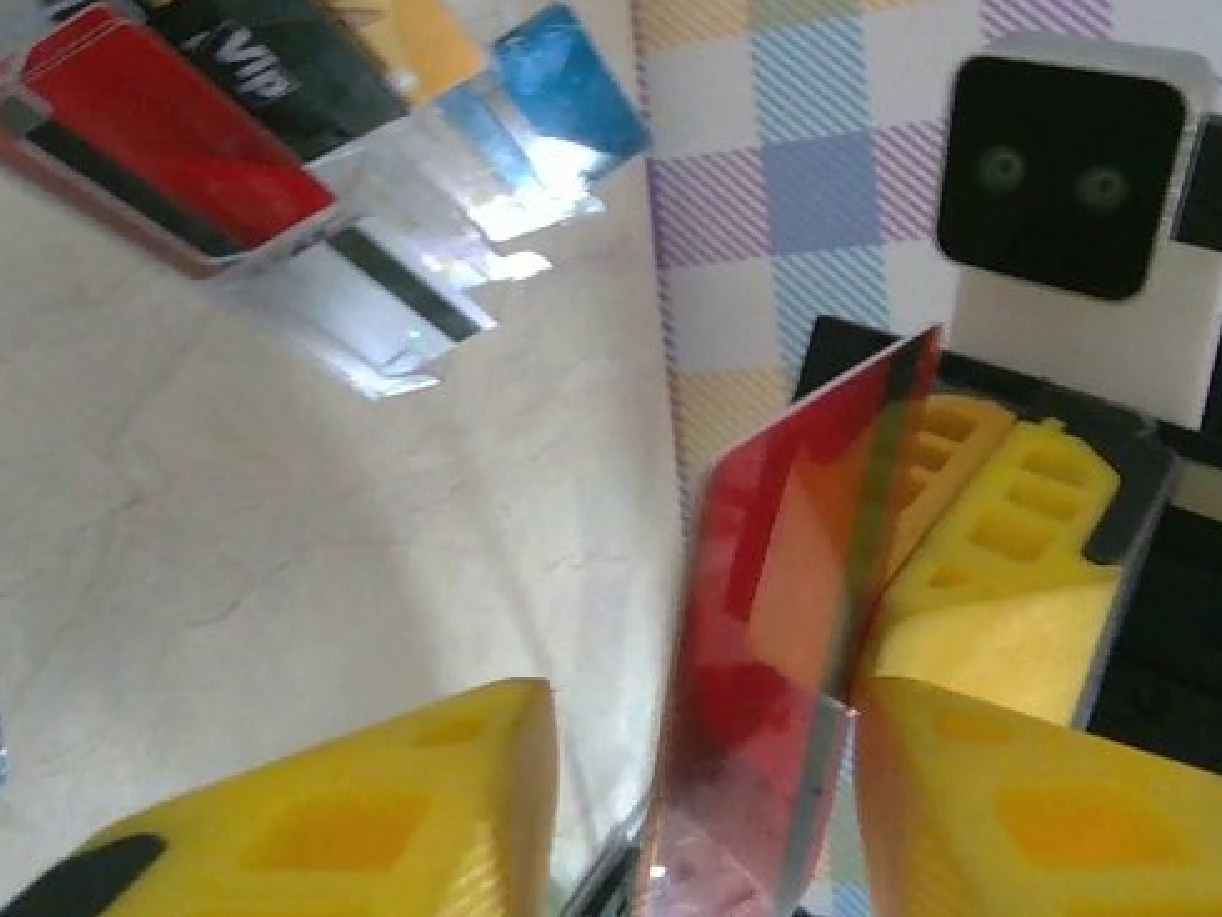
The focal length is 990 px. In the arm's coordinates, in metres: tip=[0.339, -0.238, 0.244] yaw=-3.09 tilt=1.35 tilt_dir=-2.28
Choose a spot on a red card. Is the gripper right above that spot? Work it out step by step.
Red card: at (151, 133)
Going straight down, the gripper lands at: (703, 731)
Offset right in the picture ≈ 0.082 m, ignoring height (the point only appears left of the landing spot because of the viewpoint)
Offset up in the picture ≈ 0.153 m
Picture right, in the arm's axes = (cos(yaw), sin(yaw)) = (cos(-3.09), sin(-3.09)) = (-0.999, -0.052)
Picture up, in the arm's axes = (-sin(yaw), cos(yaw)) = (0.052, -0.999)
Move = offset right × picture right + offset up × picture up = 0.082 × (-0.999, -0.052) + 0.153 × (0.052, -0.999) = (-0.074, -0.157) m
New position = tip + move = (0.339, -0.238) + (-0.074, -0.157) = (0.265, -0.395) m
Distance to move = √((-0.074)² + (-0.157)²) = 0.174 m
Lined up (within 0.02 m)? 0.174 ≥ 0.02, so no
